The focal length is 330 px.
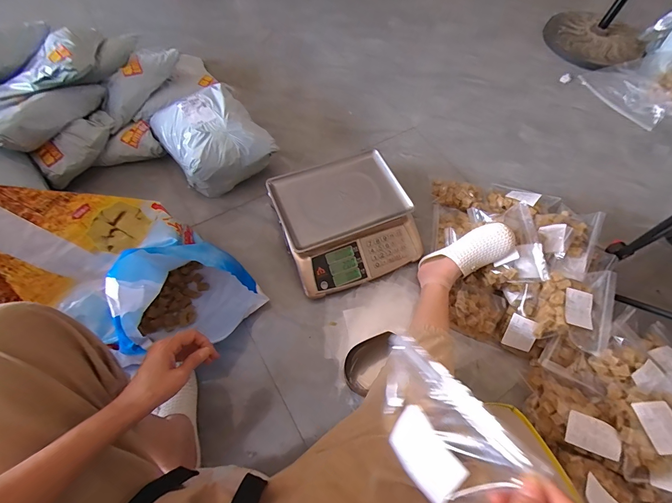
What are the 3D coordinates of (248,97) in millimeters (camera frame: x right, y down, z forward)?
(-271, -476, 1033)

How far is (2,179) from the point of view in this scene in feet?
3.137

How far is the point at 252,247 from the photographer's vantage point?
88.6cm

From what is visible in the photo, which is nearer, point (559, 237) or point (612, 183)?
point (559, 237)

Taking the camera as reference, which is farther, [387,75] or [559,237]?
[387,75]

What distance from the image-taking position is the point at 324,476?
0.468m

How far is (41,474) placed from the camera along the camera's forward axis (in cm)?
33.2

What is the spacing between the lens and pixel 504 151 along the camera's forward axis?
43.42 inches

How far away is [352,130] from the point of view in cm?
110.2

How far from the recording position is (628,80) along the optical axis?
3.992ft

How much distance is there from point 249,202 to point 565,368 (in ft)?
2.879

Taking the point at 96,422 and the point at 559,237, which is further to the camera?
the point at 559,237

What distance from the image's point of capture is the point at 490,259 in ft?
2.530

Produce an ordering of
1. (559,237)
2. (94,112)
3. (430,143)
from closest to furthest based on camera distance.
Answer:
(559,237), (94,112), (430,143)

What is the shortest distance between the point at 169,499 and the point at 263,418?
345 millimetres

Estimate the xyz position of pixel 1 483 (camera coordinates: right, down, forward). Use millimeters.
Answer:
(-314, 218, 315)

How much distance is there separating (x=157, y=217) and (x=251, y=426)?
0.511 m

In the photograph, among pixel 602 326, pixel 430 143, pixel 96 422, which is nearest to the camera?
pixel 96 422

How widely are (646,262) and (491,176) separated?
1.514 feet

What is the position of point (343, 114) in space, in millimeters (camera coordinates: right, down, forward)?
(25, -465, 1131)

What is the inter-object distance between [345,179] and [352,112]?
1.361 ft

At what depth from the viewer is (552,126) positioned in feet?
3.760

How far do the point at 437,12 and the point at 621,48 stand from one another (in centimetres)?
77.7
